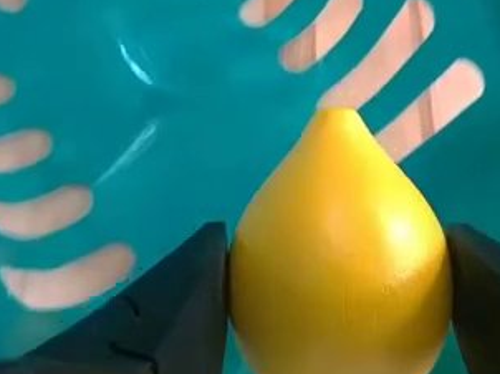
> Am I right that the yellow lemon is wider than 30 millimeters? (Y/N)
Y.
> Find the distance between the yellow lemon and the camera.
87 millimeters.
